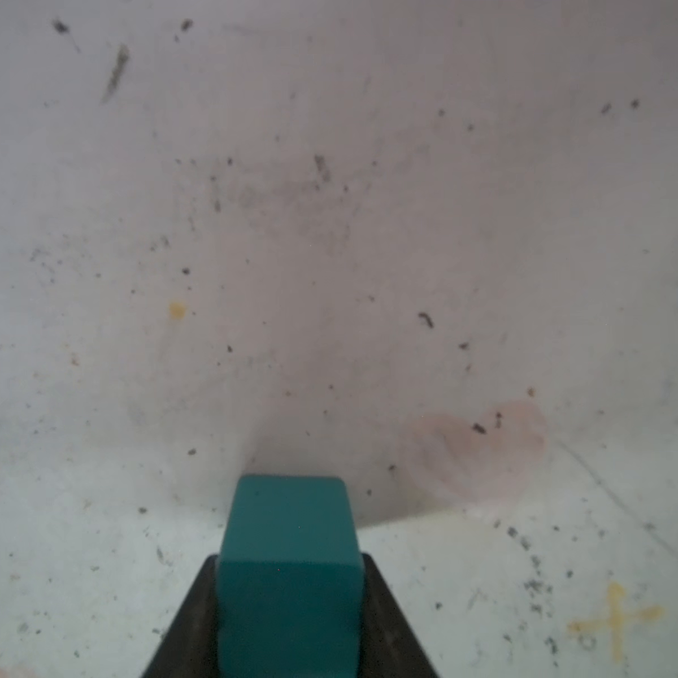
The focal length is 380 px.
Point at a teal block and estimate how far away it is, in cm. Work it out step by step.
Pixel: (289, 573)
Endpoints: (216, 576), (363, 576)
Size in pixels = 363 - 216 = 147 px
Actual size ~ 2.9 cm
Depth = focal length * actual size / size in pixels = 380 * 2.9 / 147 = 7.5 cm
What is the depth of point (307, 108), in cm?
8.5
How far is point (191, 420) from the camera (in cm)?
10.2
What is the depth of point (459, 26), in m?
0.080
